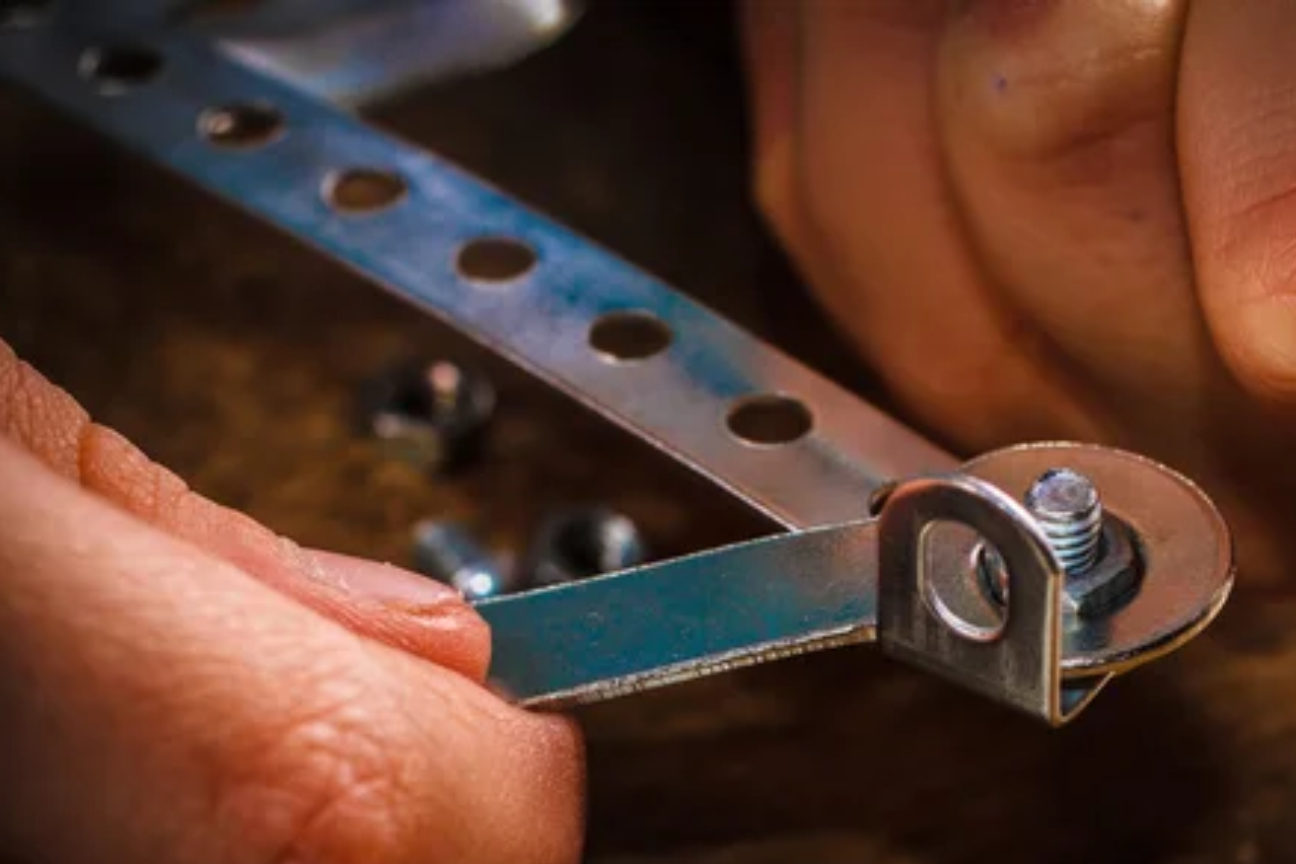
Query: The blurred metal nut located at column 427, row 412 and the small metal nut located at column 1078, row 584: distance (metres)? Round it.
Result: 0.07 metres
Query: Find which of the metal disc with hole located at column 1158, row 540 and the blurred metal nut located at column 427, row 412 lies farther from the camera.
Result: The blurred metal nut
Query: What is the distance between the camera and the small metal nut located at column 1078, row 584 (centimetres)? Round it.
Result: 16 centimetres
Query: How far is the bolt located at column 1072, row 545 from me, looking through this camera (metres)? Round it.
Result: 0.16 metres
